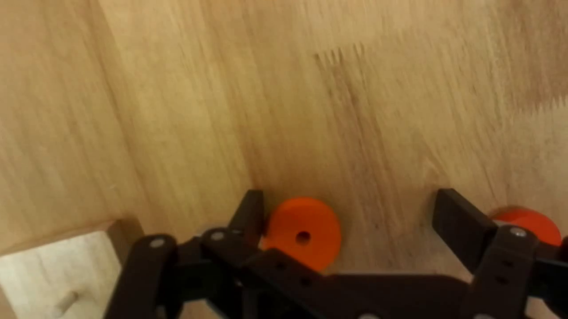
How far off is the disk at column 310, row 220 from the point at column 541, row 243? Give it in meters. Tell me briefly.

Straight line: 0.085 metres.

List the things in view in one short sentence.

Two round orange objects, a pale wooden block with a small peg, and black gripper fingers are in view over a wooden surface.

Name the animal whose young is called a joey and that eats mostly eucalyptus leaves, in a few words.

The koala.

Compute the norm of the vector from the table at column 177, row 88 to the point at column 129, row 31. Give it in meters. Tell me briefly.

About 0.029 metres apart.

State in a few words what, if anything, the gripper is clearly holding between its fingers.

Nothing is clearly held.

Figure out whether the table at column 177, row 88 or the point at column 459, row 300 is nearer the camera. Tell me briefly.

The point at column 459, row 300 sits closer.

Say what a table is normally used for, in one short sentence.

A table is used to hold things on a flat surface for working or eating.

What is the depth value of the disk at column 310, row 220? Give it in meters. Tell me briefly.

Estimated at 0.143 metres.

